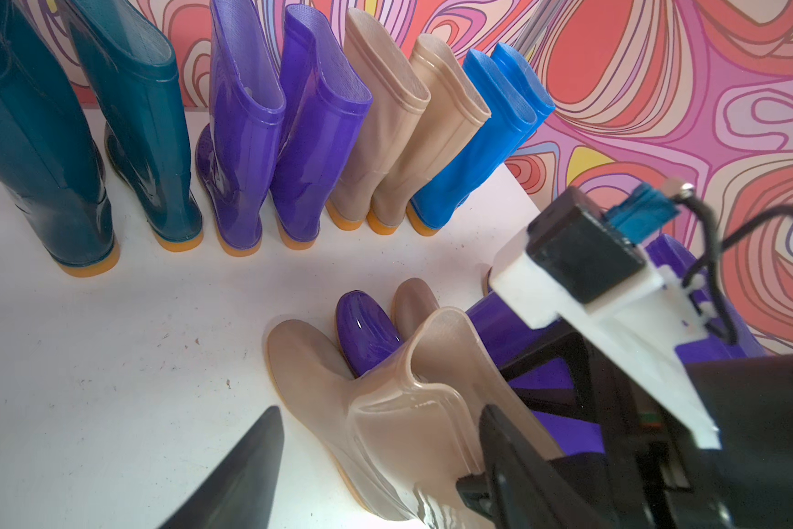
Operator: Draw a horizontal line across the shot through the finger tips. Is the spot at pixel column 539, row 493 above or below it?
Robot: Below.
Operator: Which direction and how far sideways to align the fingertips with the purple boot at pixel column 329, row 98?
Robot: Left: 4.7 cm.
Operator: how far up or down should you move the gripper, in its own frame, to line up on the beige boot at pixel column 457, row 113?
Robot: Up: 5.8 cm.
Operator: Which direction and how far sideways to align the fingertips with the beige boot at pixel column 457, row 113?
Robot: Right: 9.7 cm.
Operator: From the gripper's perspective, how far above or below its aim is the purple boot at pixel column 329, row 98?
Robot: Up: 7.8 cm.
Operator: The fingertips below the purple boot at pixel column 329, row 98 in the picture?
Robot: Yes.
